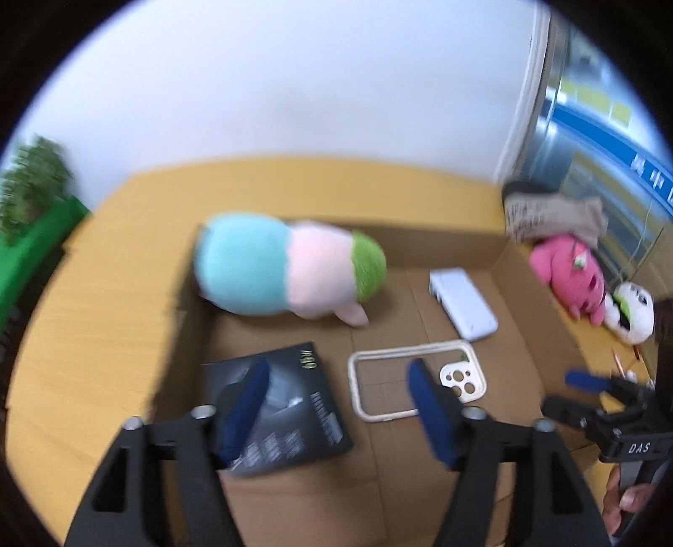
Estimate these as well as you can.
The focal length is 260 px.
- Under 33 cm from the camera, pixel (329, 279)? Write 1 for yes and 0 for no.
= 1
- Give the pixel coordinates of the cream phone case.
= (460, 378)
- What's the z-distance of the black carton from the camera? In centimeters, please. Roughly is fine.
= 19
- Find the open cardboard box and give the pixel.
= (441, 243)
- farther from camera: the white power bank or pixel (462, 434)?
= white power bank
